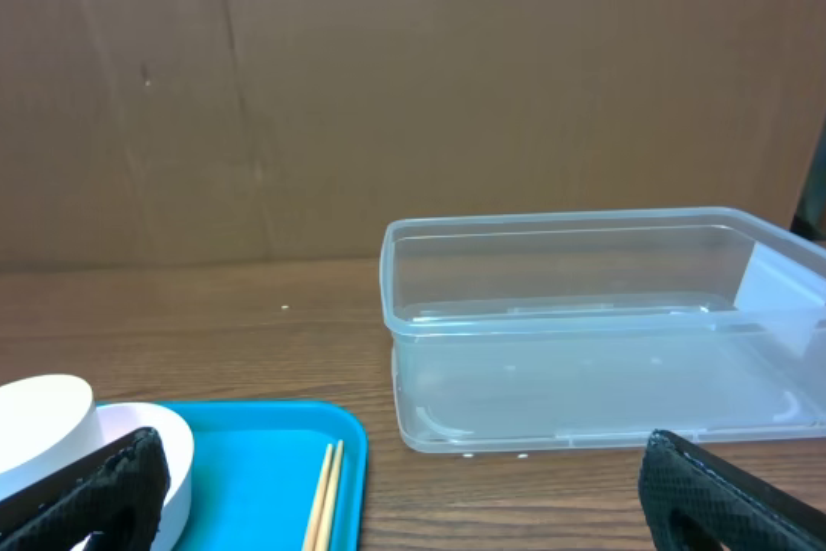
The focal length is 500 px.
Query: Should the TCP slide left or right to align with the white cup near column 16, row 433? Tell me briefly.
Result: The answer is left.
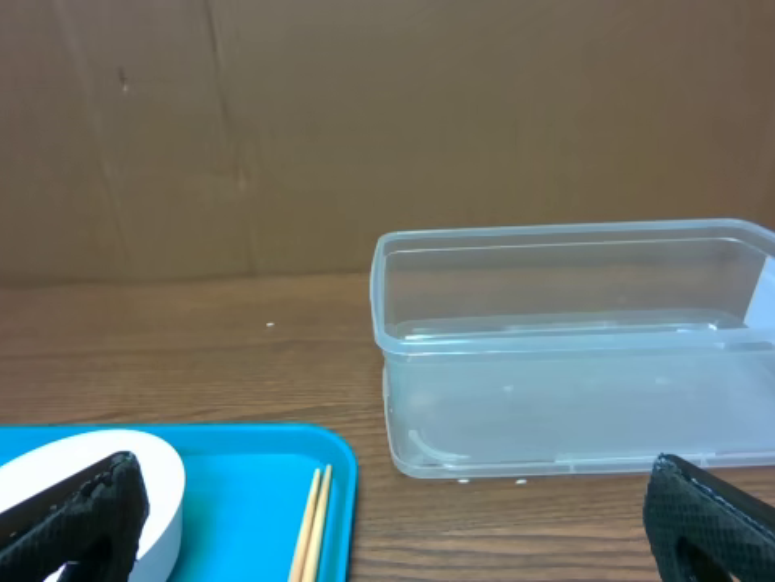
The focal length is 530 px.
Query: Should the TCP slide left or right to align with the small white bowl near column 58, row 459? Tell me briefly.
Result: The answer is left.
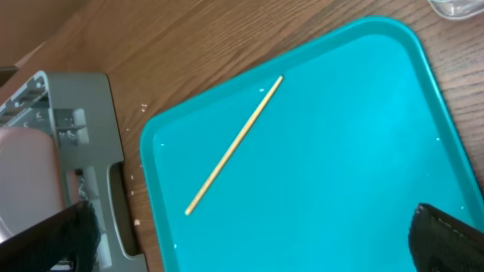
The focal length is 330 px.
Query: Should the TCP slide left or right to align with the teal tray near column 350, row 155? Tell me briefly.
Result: The answer is right.
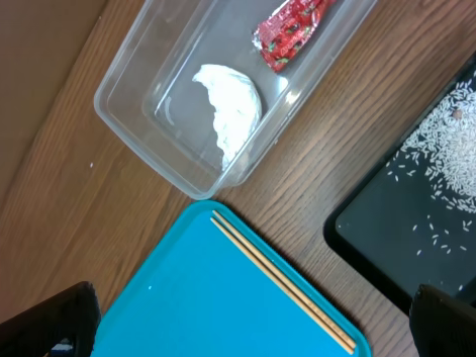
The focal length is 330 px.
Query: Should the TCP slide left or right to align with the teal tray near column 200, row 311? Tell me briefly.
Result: The answer is left.
